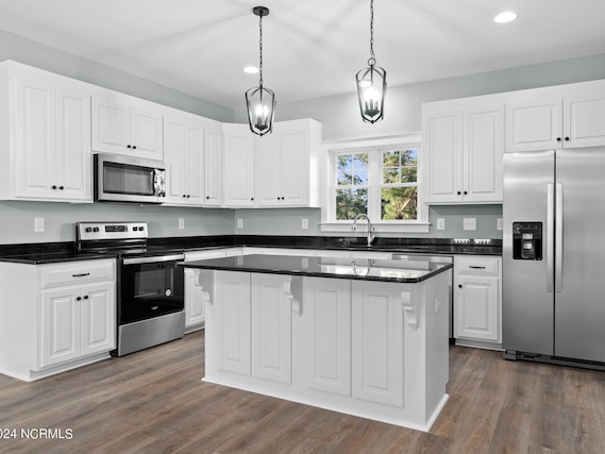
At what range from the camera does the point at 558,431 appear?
2.42 metres

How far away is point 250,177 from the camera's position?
5554mm

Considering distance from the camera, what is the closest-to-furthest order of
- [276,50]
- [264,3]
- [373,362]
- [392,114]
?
[373,362], [264,3], [276,50], [392,114]

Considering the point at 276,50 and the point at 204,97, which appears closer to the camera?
the point at 276,50

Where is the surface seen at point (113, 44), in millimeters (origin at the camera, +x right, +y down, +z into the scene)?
(-1641, -1589, 3887)

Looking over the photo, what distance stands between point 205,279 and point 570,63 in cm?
389

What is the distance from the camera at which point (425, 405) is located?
245 cm

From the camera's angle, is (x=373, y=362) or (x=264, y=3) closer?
(x=373, y=362)

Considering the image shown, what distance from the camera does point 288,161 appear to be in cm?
536

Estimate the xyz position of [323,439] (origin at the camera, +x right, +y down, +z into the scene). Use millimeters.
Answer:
(115, 1138, 2355)

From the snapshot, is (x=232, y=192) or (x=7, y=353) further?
(x=232, y=192)

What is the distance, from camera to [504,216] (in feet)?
12.3

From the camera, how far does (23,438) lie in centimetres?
245

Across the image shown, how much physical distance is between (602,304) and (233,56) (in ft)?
12.5

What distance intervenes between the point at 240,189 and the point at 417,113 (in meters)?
2.30

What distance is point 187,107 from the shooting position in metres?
5.38

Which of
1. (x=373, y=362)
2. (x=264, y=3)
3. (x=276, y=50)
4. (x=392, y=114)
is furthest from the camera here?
(x=392, y=114)

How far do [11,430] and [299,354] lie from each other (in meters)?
1.69

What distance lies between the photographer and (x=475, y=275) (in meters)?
4.02

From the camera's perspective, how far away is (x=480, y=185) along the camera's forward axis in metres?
4.23

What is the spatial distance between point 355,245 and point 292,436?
3.06 meters

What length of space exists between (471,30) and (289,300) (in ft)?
8.54

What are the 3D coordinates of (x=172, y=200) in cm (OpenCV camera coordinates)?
(-141, -29, 484)
